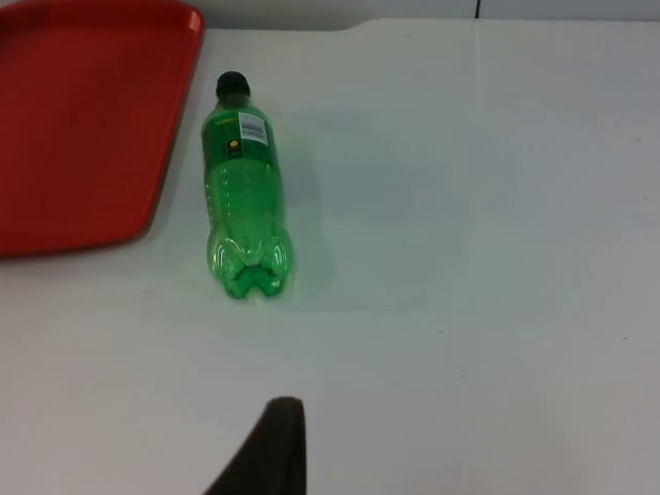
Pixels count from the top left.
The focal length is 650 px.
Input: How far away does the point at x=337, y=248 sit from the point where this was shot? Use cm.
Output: 51.2cm
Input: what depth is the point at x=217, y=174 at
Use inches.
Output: 19.7in
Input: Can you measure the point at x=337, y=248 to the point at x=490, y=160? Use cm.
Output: 16.6cm
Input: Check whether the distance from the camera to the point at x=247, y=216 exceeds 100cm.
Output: no
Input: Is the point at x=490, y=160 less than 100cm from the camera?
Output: yes
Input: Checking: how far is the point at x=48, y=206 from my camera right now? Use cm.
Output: 55.0cm
